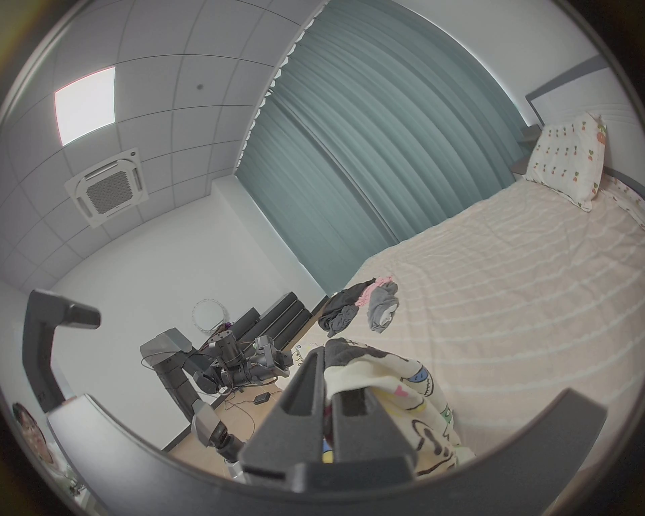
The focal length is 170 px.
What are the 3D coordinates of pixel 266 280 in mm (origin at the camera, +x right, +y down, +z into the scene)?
(-971, 391, 2929)

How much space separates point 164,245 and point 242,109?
2.29m

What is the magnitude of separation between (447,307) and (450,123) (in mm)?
1507

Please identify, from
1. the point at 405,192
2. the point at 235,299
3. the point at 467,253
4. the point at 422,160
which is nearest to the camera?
the point at 467,253

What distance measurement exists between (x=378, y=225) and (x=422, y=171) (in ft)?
2.45

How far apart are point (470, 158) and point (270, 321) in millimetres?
2961

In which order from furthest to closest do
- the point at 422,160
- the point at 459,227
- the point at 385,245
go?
the point at 385,245
the point at 422,160
the point at 459,227

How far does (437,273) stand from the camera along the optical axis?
75.1cm

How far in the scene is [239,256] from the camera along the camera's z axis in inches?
109.76

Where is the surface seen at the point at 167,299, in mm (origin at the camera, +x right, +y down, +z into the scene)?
(-2198, 585, 1914)

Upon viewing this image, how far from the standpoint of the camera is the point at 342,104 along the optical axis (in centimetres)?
138.4

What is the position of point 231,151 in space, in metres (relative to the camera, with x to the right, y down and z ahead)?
(-1.460, -1.702, 2.317)

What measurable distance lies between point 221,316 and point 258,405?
1.39m

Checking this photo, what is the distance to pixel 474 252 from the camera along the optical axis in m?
0.64

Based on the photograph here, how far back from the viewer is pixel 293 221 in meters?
2.63

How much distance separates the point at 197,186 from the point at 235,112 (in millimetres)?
1401

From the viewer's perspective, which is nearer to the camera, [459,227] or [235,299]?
[459,227]

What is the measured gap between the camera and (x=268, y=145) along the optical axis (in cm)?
213.2

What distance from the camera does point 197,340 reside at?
196.2cm

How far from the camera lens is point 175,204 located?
2323 mm

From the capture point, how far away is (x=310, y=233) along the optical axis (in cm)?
257.2

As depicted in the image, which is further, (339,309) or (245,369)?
(339,309)

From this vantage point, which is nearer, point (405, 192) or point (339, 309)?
point (339, 309)
